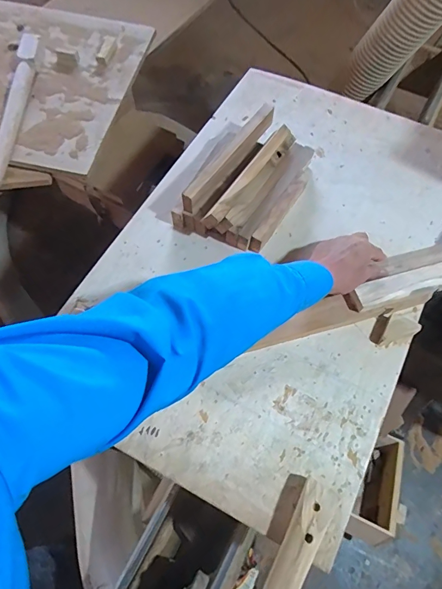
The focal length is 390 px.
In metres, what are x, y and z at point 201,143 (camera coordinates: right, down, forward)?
(-0.039, -0.300, 0.766)

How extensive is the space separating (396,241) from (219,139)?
1.283 feet

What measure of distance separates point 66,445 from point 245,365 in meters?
0.364

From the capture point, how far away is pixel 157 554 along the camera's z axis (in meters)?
0.690

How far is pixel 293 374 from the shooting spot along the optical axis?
57.7cm

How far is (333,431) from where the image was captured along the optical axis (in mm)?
542

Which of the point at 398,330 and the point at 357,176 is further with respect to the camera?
the point at 357,176

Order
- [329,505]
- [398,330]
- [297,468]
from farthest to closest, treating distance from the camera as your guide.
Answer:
[398,330] > [297,468] > [329,505]

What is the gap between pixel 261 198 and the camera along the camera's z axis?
0.661 meters

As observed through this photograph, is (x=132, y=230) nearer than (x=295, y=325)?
No

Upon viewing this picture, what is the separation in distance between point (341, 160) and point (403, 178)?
0.119 meters

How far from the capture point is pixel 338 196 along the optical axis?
2.331 feet

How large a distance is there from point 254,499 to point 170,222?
46.2cm

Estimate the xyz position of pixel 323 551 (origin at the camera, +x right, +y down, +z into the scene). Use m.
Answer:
(0.128, 0.320, 0.481)

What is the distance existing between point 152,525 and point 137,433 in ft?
0.645

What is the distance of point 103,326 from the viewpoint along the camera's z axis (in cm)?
28.9

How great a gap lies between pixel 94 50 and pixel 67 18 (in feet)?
0.492

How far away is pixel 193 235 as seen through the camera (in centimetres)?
68.5

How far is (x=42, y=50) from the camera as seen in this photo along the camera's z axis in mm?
926

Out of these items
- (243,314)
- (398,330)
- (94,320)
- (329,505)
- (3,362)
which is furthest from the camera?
(398,330)

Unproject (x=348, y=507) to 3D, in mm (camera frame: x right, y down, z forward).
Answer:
(165, 276, 500)

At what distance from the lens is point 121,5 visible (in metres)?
1.164

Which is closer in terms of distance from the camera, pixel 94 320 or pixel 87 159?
pixel 94 320
